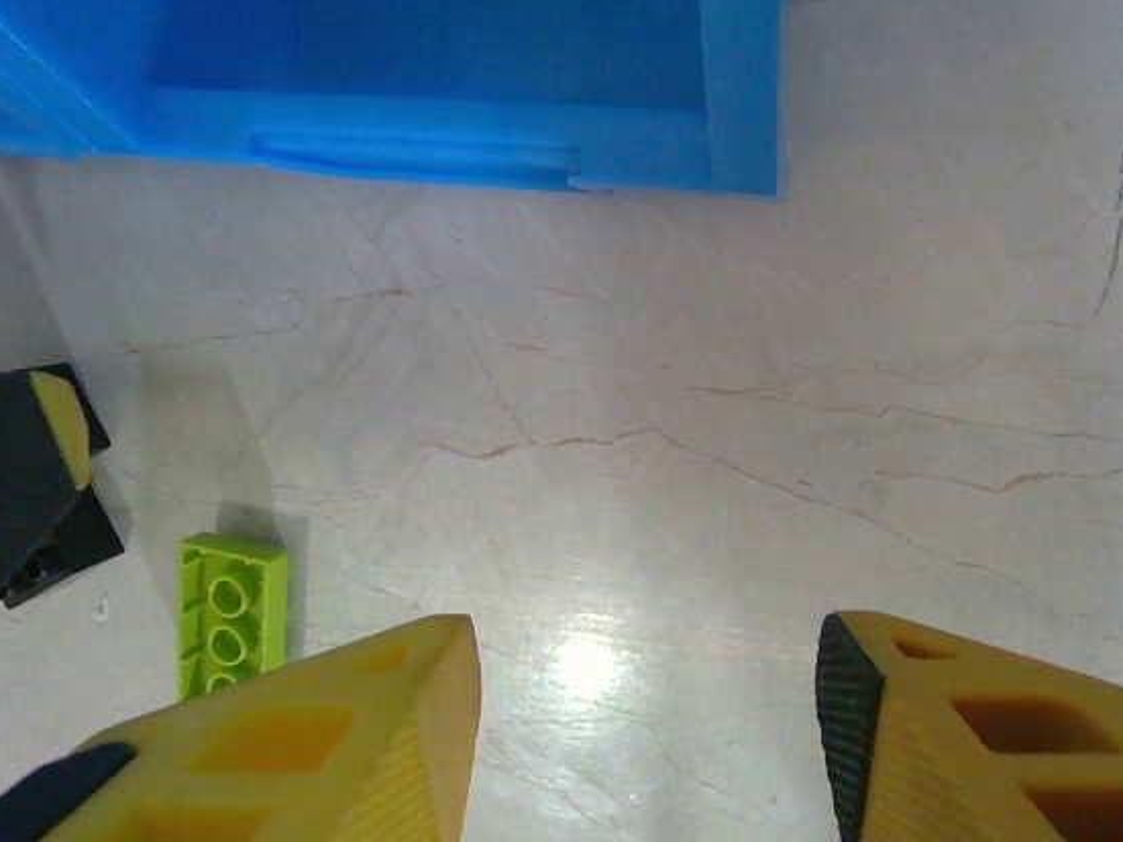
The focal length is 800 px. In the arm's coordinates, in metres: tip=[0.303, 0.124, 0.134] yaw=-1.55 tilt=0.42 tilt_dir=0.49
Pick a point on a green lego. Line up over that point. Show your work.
Green lego: at (235, 616)
Going straight down, the gripper lands at: (740, 447)
Gap right in the image ≈ -0.153 m
Gap up in the image ≈ -0.055 m
Image right, in the arm's axes = (cos(yaw), sin(yaw)) = (cos(-1.55), sin(-1.55)) = (0.021, -1.000)
Image up, in the arm's axes = (-sin(yaw), cos(yaw)) = (1.000, 0.021)
Move = gap right * image right + gap up * image up = -0.153 * (0.021, -1.000) + (-0.055) * (1.000, 0.021) = (-0.058, 0.152) m
Target = tip + move = (0.303, 0.124) + (-0.058, 0.152) = (0.245, 0.276) m
Distance to move = sqrt((-0.058)^2 + 0.152^2) = 0.163 m
Lined up to begin with (within 0.02 m)? 0.163 >= 0.02, so no
